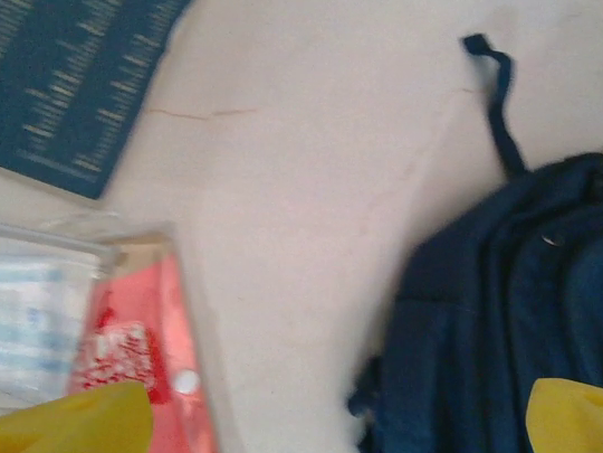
If a wipe transition reveals the image starting from the right edge, is the gripper revealed before or after the red packet at (139, 340)?
before
If the backpack at (558, 279) were dragged vertically to the bottom of the photo, would the bottom-right quarter contain it?
yes
Is the backpack at (558, 279) less or more of a hazard to an arm working on the right side of the view than to one on the left?
more
